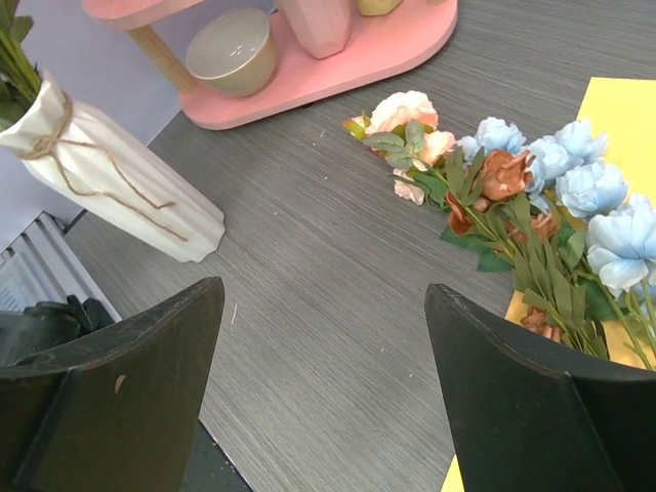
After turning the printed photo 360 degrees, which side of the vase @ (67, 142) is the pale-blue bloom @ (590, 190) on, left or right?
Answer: right
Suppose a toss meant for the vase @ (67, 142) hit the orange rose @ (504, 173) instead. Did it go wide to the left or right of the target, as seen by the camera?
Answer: right
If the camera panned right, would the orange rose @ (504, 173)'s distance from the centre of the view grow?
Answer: no
